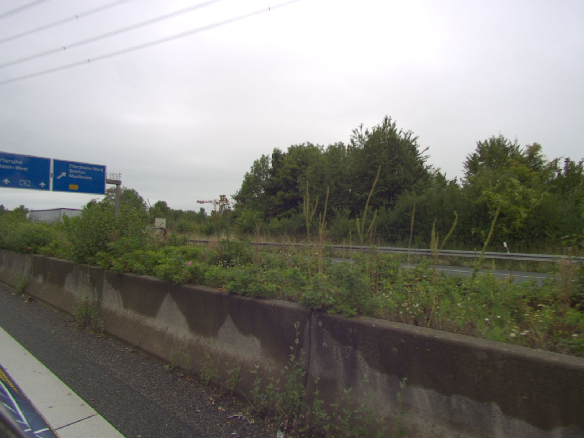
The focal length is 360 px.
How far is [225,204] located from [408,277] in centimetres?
844

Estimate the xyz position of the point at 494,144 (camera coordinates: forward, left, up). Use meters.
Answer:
(28.16, -15.86, 5.67)

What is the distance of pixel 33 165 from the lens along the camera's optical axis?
157 ft

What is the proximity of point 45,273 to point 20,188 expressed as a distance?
49.3 metres

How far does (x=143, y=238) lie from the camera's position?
6217mm

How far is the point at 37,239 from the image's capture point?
28.0 feet

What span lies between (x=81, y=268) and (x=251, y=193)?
4132cm

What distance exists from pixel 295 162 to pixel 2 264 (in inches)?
1405

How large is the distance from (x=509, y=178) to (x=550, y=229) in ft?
11.4

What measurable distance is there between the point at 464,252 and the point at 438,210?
488 cm

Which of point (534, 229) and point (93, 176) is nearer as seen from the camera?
point (534, 229)

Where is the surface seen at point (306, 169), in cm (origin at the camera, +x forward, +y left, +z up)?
(4346, -172, 570)

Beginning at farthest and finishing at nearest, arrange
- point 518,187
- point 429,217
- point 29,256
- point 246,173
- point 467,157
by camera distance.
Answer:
1. point 246,173
2. point 467,157
3. point 429,217
4. point 518,187
5. point 29,256

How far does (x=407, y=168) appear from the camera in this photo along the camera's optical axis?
102ft

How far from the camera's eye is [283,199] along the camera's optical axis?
41157mm

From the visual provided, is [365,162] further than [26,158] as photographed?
No

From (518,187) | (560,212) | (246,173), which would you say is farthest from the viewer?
(246,173)

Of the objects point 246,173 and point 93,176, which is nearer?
point 246,173

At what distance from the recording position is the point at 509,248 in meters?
20.1

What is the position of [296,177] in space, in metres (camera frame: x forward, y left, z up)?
(42.19, -0.61, 4.65)

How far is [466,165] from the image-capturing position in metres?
30.3

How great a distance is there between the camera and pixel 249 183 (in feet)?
155

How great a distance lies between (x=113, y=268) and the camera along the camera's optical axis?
5537 mm
